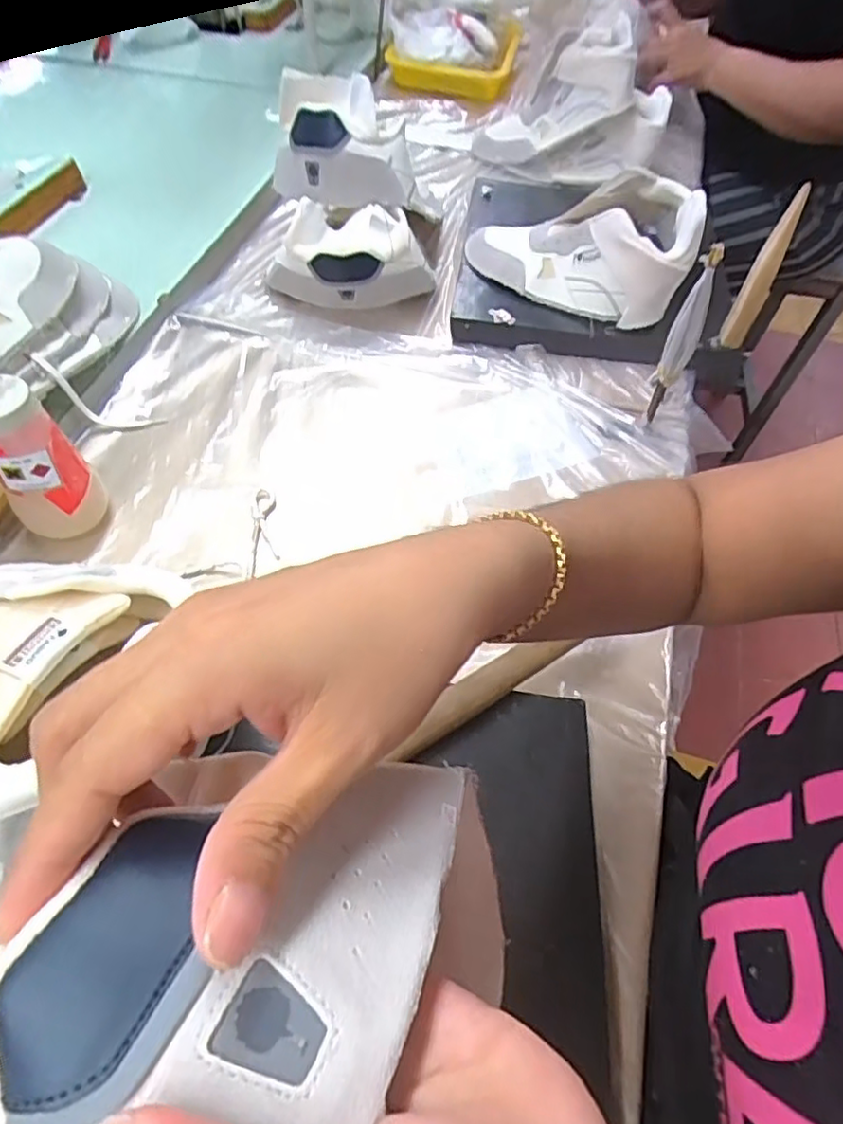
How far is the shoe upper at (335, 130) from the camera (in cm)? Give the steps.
Endpoints: (273, 176), (414, 176)
Real size ≈ 14.1 cm
Size in pixels = 414 - 273 = 141 px
Focal length ≈ 640 px
Depth = focal length * real size / size in pixels = 640 * 14.1 / 141 = 64.0 cm
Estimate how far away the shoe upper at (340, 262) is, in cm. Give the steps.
Endpoints: (268, 268), (435, 280)
Real size ≈ 17.5 cm
Size in pixels = sqrt((435 - 268)^2 + (280 - 268)^2) = 167 px
Depth = focal length * real size / size in pixels = 640 * 17.5 / 167 = 67.1 cm
